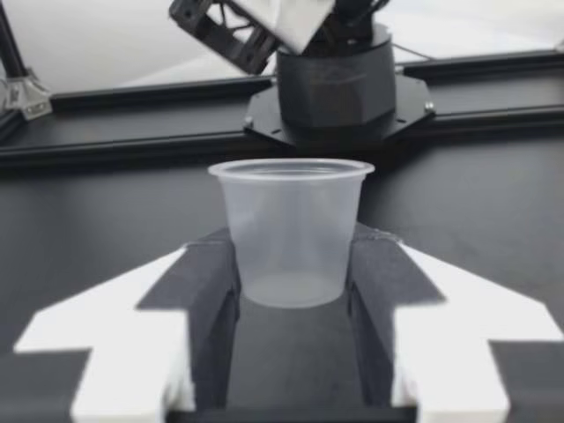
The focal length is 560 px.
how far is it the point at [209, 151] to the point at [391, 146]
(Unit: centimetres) My estimate is 19.7 centimetres.
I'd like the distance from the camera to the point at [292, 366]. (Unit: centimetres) Somewhere near 34.4 centimetres.
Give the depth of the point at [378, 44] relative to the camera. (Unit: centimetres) Maybe 55.4 centimetres.
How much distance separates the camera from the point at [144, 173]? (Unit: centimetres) 58.4 centimetres or so.
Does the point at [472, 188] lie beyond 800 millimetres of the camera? Nope
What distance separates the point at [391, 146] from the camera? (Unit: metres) Depth: 0.566 metres.
